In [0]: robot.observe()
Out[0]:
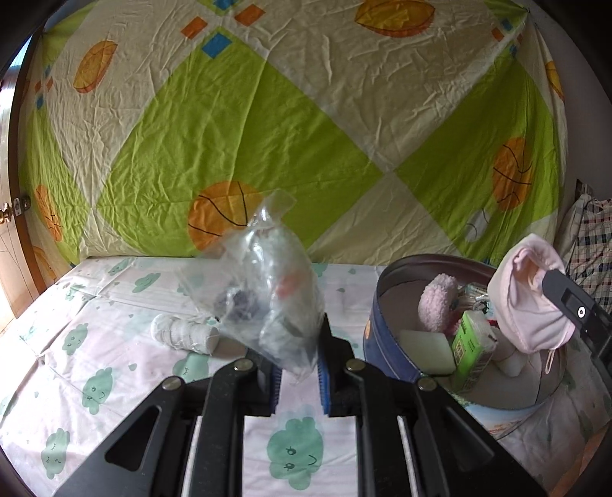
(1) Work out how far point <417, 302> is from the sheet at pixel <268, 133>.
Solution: It comes to 30 centimetres.
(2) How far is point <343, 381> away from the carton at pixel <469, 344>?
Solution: approx 16 centimetres
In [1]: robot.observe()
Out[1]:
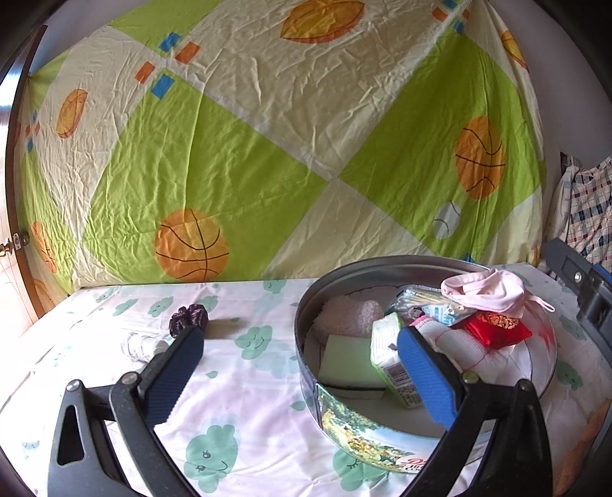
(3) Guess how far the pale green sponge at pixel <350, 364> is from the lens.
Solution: I'd say 18 centimetres.
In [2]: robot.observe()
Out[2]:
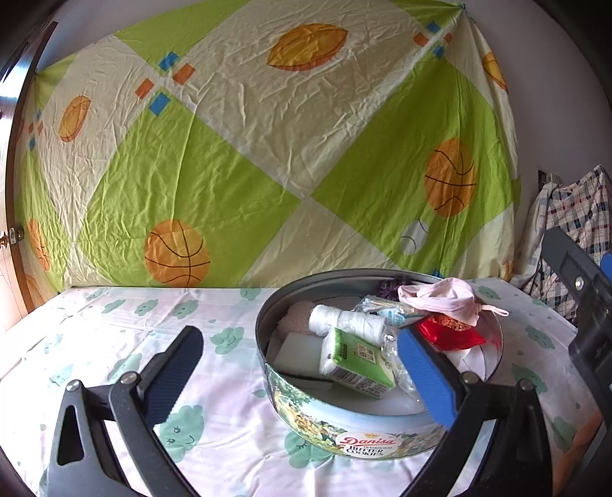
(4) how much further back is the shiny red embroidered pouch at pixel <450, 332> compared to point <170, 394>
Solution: Looks like 12 centimetres.
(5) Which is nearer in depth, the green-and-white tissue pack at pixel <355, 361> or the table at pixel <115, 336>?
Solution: The green-and-white tissue pack is the nearer one.
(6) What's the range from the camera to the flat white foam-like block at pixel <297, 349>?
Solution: Roughly 22 centimetres.
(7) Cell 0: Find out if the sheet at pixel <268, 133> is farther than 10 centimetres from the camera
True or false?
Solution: True
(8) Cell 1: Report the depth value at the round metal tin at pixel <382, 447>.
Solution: The round metal tin at pixel <382, 447> sits about 10 centimetres away.
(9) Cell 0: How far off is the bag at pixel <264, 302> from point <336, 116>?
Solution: Somewhere around 30 centimetres.
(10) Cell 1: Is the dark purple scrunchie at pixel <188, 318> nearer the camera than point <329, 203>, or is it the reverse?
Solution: The dark purple scrunchie at pixel <188, 318> is closest.
